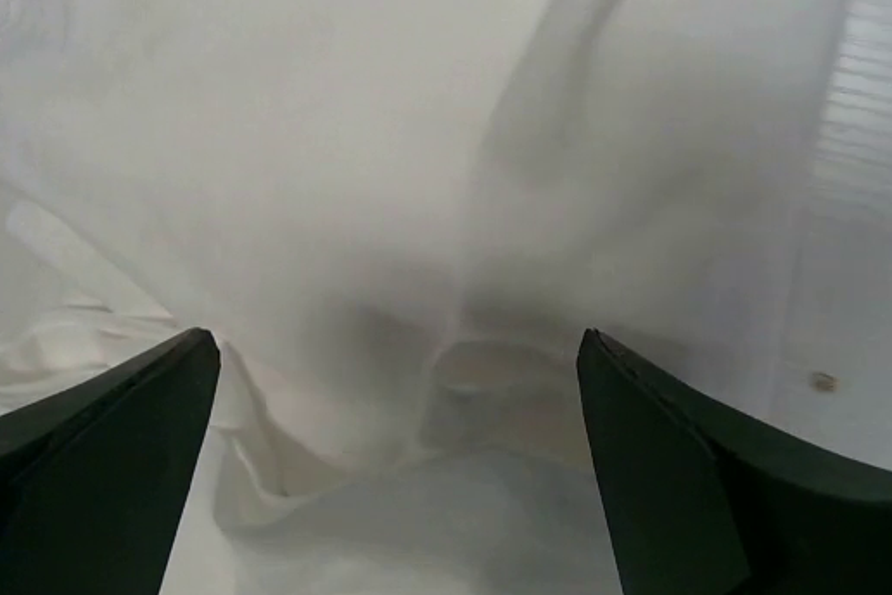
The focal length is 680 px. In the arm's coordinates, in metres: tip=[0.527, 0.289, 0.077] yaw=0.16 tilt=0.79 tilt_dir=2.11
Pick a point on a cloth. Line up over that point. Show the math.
Cloth: at (400, 116)
Where the gripper would land: (467, 298)
Error right in the picture: about -0.020 m
Error up in the picture: about 0.052 m
Picture right, in the arm's axes = (cos(yaw), sin(yaw)) = (cos(0.16), sin(0.16)) = (0.987, 0.159)
Picture up, in the arm's axes = (-sin(yaw), cos(yaw)) = (-0.159, 0.987)
Move = error right * picture right + error up * picture up = -0.020 * (0.987, 0.159) + 0.052 * (-0.159, 0.987) = (-0.028, 0.048) m
New position = tip + move = (0.527, 0.289) + (-0.028, 0.048) = (0.499, 0.337) m
Length of the move = sqrt((-0.028)^2 + 0.048^2) = 0.056 m
Lined up already (within 0.02 m)? 0.056 >= 0.02, so no
